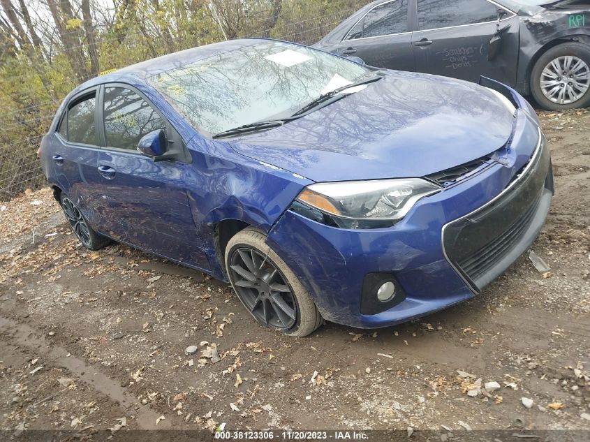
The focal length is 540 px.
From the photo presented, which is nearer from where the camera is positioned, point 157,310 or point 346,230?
point 346,230

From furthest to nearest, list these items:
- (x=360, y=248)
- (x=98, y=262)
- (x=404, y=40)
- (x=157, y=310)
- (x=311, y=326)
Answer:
(x=404, y=40)
(x=98, y=262)
(x=157, y=310)
(x=311, y=326)
(x=360, y=248)

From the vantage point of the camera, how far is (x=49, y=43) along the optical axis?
10.5m

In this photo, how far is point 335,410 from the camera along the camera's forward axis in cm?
270

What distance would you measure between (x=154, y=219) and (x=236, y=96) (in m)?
1.06

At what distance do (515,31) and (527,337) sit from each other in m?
4.56

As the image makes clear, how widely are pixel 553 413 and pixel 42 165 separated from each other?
17.1ft

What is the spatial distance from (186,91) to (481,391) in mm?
2640

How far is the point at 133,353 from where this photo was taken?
11.9ft

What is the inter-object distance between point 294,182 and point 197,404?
1.33m

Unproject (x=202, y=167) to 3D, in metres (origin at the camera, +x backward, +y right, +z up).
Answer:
(-3.32, -0.57, 0.33)

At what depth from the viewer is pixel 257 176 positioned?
3.00 meters

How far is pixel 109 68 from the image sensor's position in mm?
10758

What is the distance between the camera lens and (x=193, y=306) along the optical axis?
4.02 meters

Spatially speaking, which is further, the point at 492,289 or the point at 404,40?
the point at 404,40

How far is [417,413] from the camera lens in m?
2.55

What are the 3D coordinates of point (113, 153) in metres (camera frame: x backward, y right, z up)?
(-4.14, -1.39, 0.52)

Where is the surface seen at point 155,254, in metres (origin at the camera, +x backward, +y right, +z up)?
(-4.29, -1.10, -0.27)

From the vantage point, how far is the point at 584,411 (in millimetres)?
2348

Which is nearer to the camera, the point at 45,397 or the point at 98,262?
the point at 45,397

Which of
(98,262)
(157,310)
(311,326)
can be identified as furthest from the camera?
(98,262)

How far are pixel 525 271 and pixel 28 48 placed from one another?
1025cm

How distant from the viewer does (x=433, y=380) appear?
2.74 metres
